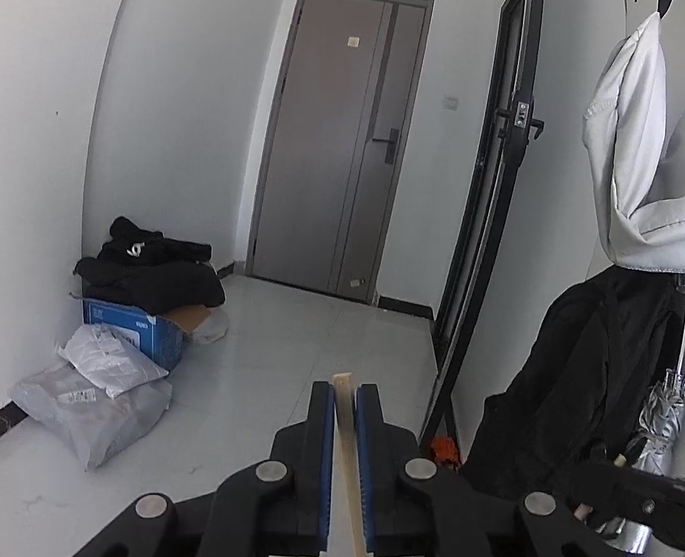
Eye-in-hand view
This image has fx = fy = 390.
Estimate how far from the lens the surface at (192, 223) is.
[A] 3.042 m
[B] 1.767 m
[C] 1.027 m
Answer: [B] 1.767 m
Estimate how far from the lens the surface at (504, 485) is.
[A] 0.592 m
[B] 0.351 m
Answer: [B] 0.351 m
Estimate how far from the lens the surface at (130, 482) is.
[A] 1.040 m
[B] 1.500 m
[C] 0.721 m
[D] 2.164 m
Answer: [C] 0.721 m
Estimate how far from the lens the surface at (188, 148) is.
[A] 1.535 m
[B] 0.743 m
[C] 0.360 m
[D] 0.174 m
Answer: [A] 1.535 m
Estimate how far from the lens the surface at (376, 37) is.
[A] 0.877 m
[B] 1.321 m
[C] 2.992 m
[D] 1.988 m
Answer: [D] 1.988 m
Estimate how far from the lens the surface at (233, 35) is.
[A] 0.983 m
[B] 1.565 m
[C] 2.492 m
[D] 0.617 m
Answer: [B] 1.565 m
